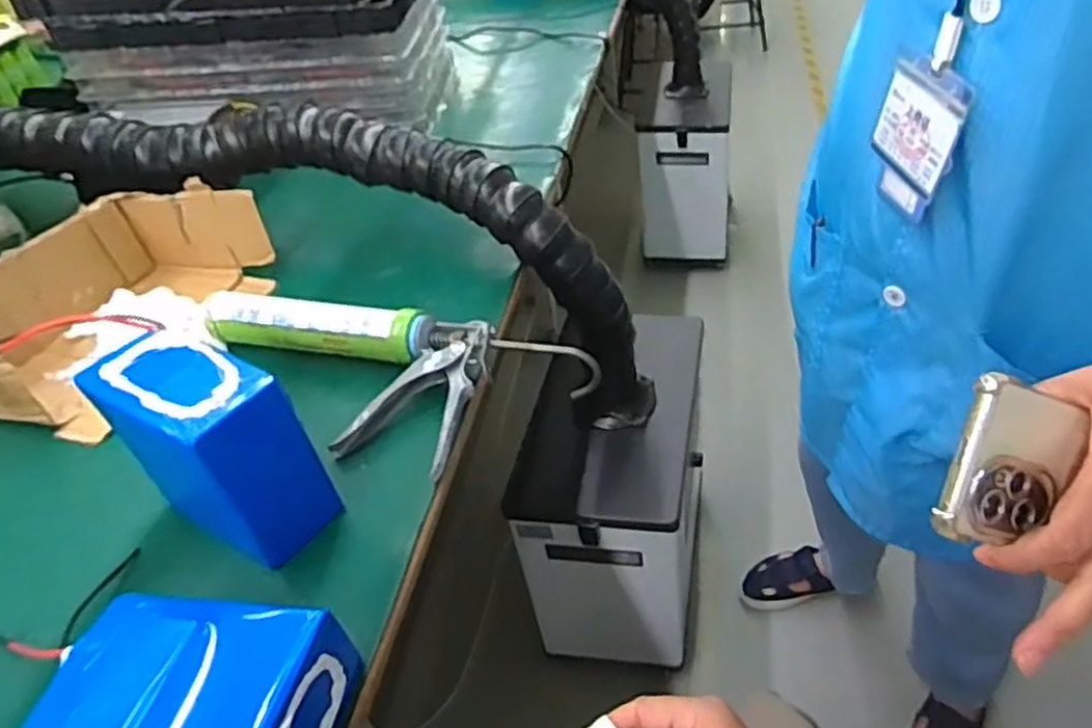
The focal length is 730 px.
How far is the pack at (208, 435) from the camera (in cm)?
56.6
